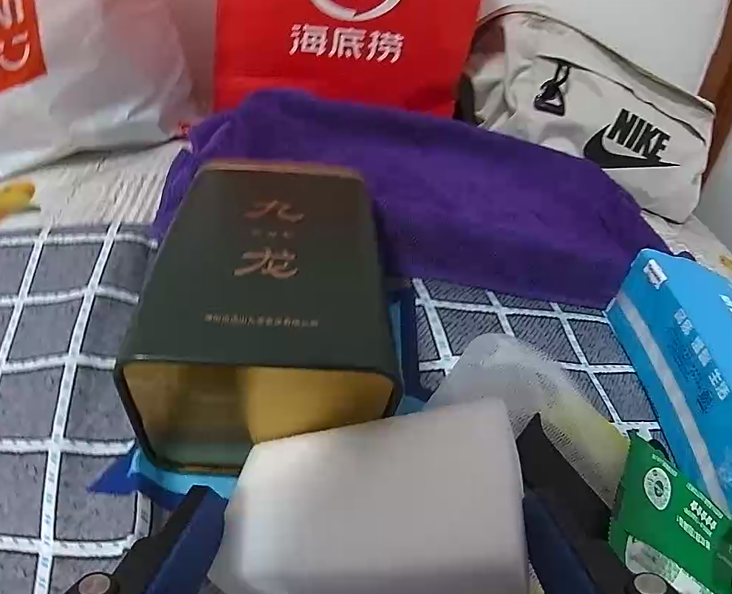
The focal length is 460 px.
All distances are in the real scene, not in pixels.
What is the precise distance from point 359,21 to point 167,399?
13.99 inches

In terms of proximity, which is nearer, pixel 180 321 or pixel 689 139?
pixel 180 321

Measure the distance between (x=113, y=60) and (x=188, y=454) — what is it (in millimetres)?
295

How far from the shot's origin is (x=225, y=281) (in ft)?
0.424

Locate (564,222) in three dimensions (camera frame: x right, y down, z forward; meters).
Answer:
(0.161, -0.066, 0.346)

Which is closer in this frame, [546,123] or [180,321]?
[180,321]

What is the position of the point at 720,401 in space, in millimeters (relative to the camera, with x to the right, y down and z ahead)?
(161, 39, 156)

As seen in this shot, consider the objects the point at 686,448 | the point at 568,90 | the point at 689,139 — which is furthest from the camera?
the point at 689,139

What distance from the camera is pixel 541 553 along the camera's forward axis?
8.3 centimetres

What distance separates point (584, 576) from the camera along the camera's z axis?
0.065 meters

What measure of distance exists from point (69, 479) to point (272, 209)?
0.404 ft

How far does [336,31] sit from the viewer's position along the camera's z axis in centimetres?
34.7

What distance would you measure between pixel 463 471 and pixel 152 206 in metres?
0.260

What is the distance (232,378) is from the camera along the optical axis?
11.2cm

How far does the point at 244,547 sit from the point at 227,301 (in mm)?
67

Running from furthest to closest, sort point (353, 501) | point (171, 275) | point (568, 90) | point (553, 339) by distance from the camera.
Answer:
point (568, 90)
point (553, 339)
point (171, 275)
point (353, 501)

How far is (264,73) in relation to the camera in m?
0.366

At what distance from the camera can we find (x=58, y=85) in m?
0.249

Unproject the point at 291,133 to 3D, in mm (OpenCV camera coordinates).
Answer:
(-60, -135, 353)

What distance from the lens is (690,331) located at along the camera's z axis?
185mm

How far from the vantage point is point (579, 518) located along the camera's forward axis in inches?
4.83

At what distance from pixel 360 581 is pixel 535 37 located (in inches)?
19.09

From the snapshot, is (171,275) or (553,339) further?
(553,339)
